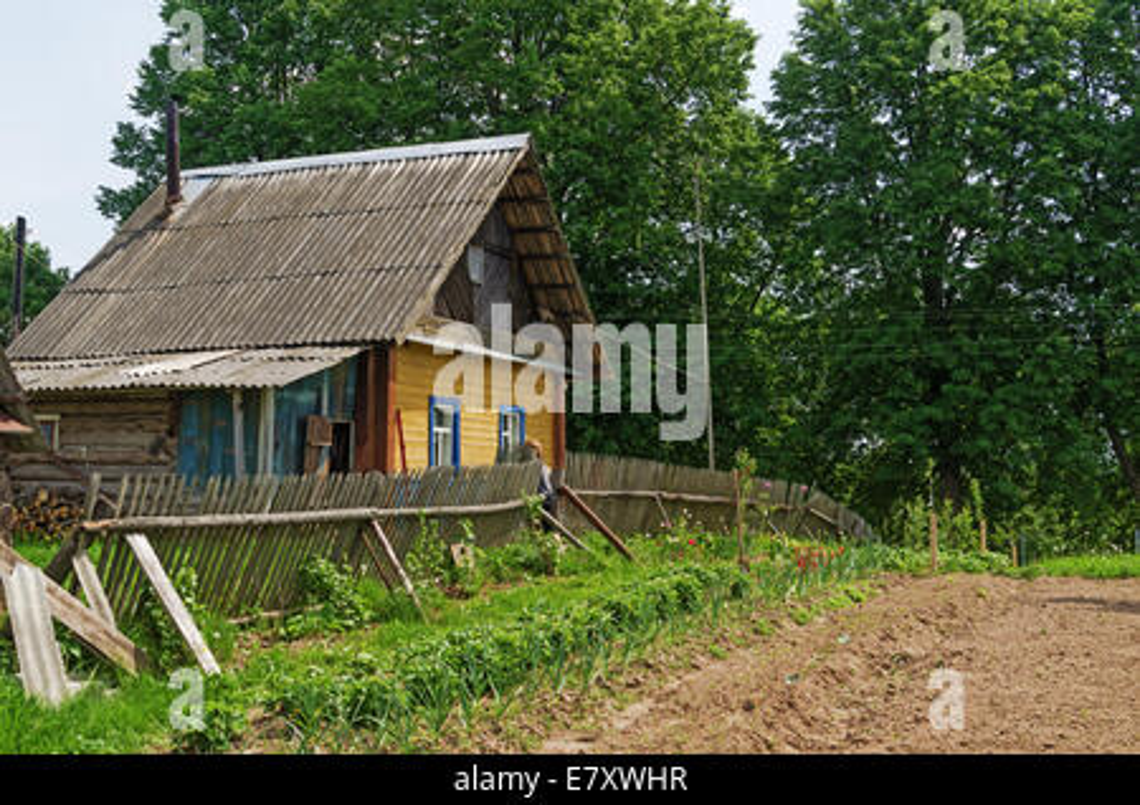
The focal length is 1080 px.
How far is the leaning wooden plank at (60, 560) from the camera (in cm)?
687.9
